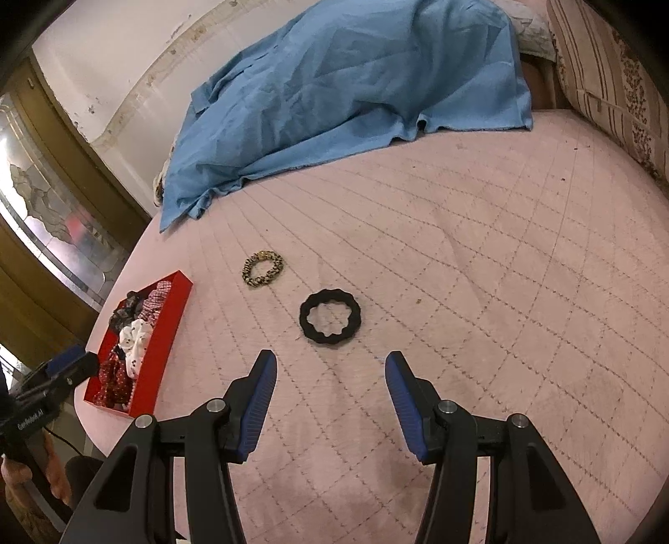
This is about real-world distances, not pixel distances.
<question>how far apart point (404, 325) and point (308, 248)
Tell me briefly.</question>
<answer>Estimated: 0.158 metres.</answer>
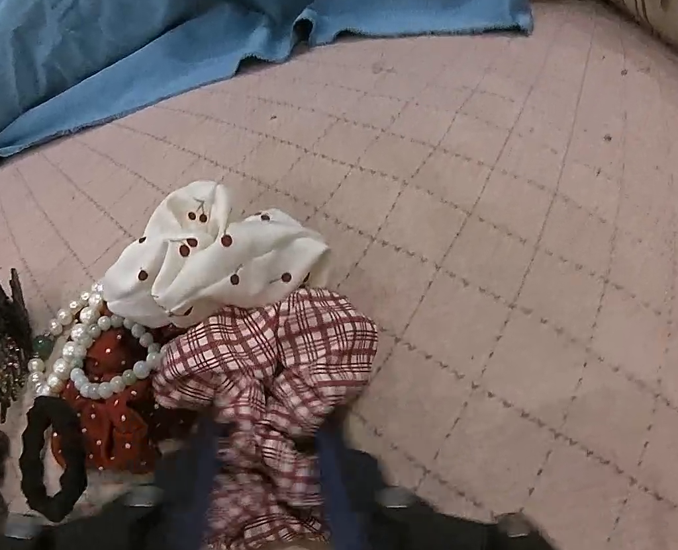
<question>how far apart point (85, 108) and point (178, 543)
Tell me briefly.</question>
<answer>Estimated: 0.443 metres.</answer>
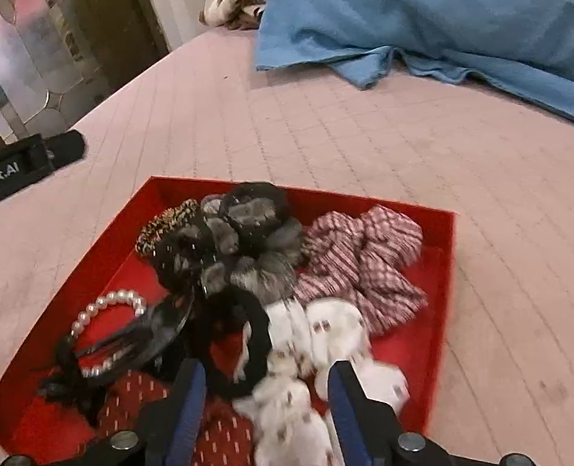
<question>how far apart point (57, 211) and point (491, 350)
Tell me briefly.</question>
<answer>Estimated: 0.431 metres.</answer>
